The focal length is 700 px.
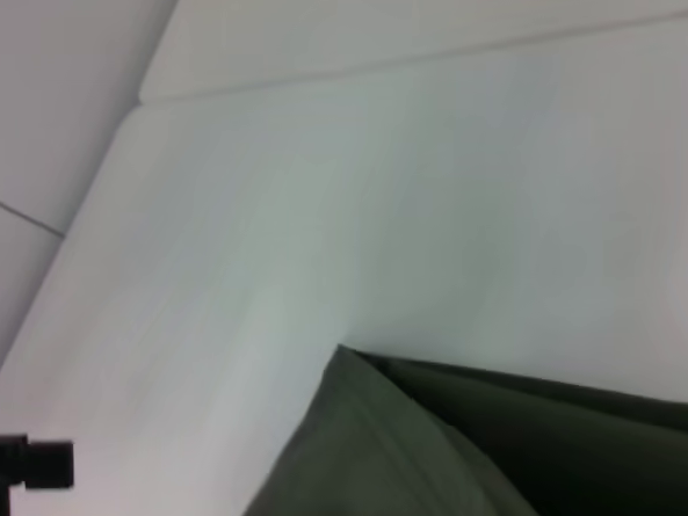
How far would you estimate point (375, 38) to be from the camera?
0.527 metres

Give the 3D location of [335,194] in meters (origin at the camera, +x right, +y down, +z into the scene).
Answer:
(-0.006, -0.043, 0.477)

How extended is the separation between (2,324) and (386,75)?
0.499 metres

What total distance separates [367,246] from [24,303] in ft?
1.575

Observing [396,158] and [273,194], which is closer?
[396,158]

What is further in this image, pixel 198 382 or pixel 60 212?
pixel 60 212

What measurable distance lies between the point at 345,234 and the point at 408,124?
0.274 ft

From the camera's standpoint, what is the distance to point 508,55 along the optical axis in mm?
427

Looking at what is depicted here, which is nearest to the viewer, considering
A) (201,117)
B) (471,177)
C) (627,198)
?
(627,198)

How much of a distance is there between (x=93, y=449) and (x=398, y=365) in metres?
0.302

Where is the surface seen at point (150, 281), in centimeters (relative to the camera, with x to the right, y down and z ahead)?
(-16.6, 2.0, 60.2)

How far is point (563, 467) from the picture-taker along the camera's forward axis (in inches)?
11.58

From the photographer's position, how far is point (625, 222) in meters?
0.328

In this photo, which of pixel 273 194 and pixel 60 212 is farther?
pixel 60 212

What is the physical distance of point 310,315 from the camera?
440 millimetres

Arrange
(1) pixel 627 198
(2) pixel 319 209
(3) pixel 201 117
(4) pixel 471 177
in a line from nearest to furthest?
(1) pixel 627 198
(4) pixel 471 177
(2) pixel 319 209
(3) pixel 201 117

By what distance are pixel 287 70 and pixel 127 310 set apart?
24.7 centimetres

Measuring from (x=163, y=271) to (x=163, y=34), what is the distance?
1.206ft

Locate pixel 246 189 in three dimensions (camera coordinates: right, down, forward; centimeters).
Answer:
(-7.8, -5.5, 56.2)

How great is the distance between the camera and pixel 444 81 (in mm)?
455

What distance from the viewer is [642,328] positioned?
0.301 metres

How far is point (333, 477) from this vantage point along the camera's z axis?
0.361 meters

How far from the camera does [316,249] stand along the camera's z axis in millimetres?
467
